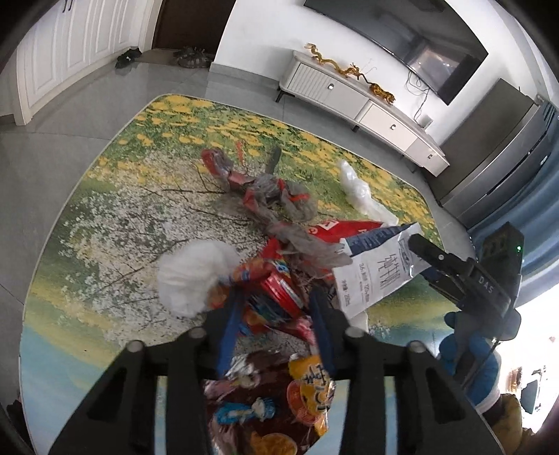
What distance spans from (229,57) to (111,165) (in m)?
1.78

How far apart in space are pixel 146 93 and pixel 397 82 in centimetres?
197.1

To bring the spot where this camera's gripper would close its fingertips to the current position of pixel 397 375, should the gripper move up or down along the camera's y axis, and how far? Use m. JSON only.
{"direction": "down", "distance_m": 0.021}

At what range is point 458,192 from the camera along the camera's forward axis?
1523mm

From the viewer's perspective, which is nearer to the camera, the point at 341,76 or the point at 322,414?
the point at 322,414

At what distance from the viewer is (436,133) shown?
1628 millimetres

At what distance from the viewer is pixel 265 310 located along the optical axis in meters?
0.12

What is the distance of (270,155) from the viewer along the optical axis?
0.879 ft

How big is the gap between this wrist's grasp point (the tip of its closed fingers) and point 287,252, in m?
0.04

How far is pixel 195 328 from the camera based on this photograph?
77mm

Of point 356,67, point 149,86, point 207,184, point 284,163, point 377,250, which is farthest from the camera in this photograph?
point 356,67

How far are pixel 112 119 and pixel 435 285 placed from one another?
4.601 ft

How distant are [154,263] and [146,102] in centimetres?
130.1

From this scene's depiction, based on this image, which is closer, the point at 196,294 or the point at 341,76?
the point at 196,294

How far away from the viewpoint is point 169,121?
23.5 centimetres

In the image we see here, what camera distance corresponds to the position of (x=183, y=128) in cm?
23.6

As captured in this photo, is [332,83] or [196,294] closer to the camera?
[196,294]

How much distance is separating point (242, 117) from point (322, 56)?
1582 millimetres

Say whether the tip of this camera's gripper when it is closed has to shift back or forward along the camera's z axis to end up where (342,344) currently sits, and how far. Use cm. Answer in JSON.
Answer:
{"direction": "back", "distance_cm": 5.6}

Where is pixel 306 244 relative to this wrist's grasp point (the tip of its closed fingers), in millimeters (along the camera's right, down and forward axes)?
(23, -28, 36)

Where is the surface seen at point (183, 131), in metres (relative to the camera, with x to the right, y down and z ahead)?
(-0.120, -0.133, 0.233)

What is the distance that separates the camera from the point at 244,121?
11.41 inches

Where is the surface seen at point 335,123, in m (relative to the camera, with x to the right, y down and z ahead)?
(0.493, -0.945, 1.574)

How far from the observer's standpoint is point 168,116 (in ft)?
0.79

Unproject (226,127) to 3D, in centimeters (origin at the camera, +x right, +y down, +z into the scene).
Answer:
(-7.1, -15.2, 26.8)

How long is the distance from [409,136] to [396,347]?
2.00m

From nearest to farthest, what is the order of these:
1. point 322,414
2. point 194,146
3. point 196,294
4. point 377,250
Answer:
point 322,414
point 196,294
point 377,250
point 194,146
